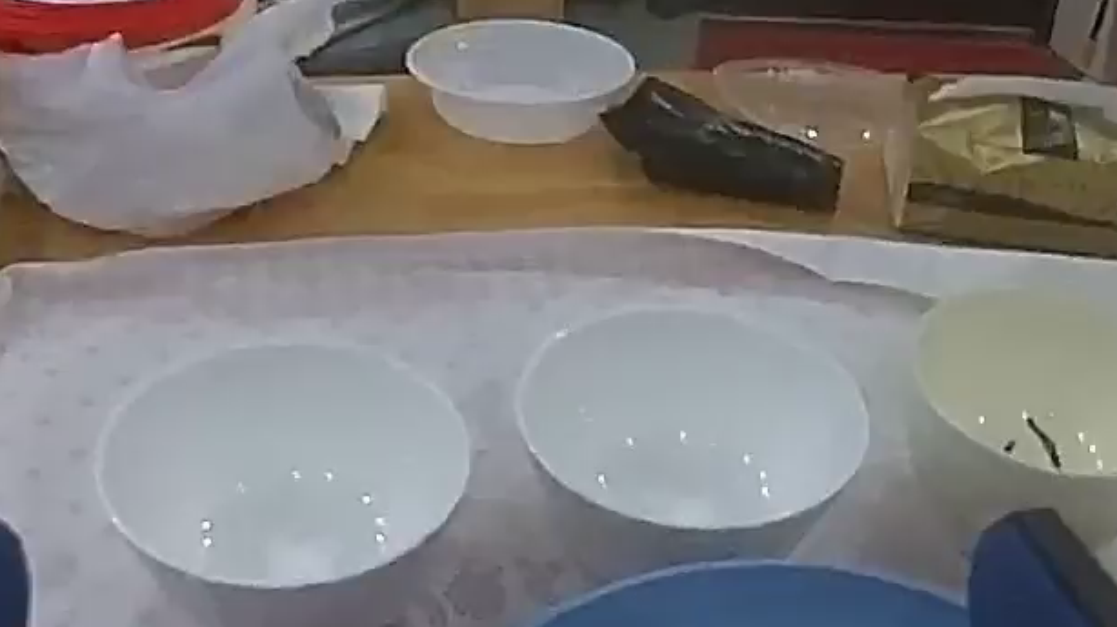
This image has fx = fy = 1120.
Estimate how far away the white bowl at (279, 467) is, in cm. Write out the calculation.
Real size ≈ 12.0 cm
Edge pixels: (95, 466), (468, 466)
Apparent size = 468 − 95 = 373 px
Depth = focal length × real size ÷ apparent size = 1120 × 12.0 ÷ 373 = 36.0 cm
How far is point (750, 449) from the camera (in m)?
0.399
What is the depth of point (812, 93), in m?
0.775
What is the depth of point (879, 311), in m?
0.524
